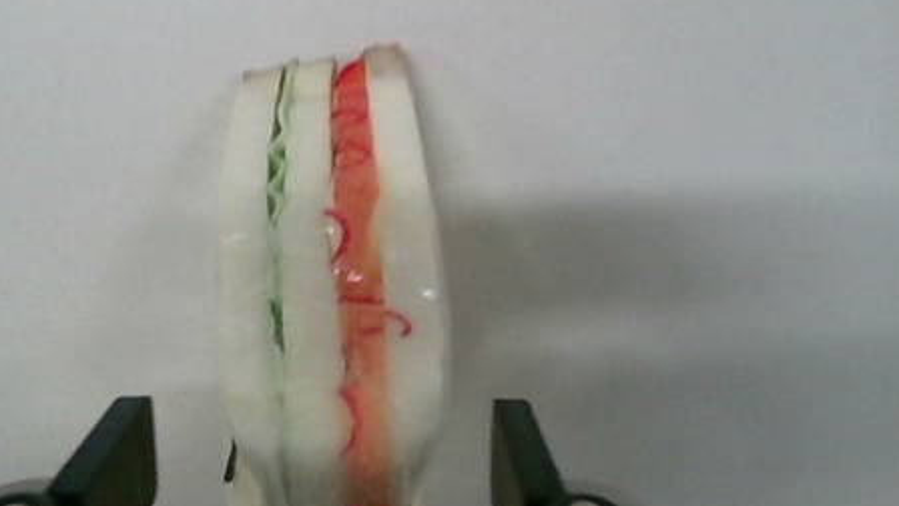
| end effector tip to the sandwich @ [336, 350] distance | 0.8 in |
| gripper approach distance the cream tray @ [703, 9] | 2.9 in |
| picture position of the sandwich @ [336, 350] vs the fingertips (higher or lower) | higher |
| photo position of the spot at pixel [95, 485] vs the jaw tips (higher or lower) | lower |
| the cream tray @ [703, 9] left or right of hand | right |
